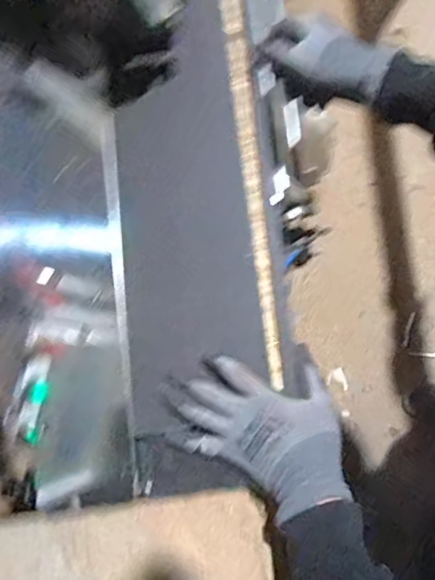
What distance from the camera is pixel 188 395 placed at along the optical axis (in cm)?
53.4

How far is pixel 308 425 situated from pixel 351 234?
1.041 meters

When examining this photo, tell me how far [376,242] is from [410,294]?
179 millimetres

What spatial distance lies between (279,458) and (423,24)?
1.586 metres

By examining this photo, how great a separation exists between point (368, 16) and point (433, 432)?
1.269 metres

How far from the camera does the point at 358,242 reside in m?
1.443

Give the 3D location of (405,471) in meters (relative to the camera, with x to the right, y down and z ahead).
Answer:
(0.507, 0.484, 1.339)

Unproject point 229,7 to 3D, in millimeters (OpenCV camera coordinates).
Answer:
(20, -317, 594)

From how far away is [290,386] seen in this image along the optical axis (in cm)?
51.1

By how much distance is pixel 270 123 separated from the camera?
61.7 centimetres

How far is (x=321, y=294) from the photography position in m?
1.440

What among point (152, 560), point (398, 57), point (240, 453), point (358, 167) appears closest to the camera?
point (398, 57)

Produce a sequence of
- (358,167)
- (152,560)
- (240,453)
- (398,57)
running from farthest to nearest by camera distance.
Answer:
(358,167) > (152,560) > (240,453) > (398,57)

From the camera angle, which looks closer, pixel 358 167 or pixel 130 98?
pixel 130 98

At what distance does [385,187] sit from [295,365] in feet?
3.412

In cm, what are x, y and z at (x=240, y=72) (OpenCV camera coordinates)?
(3.1, -23.7, 57.7)

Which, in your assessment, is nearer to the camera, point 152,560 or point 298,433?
point 298,433

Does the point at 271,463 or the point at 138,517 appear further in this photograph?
the point at 138,517

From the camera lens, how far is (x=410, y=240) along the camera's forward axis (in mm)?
1434

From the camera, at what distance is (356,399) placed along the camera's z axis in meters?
1.409

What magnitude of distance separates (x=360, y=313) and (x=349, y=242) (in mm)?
204

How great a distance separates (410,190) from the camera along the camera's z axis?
1.403 m

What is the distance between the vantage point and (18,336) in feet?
3.138
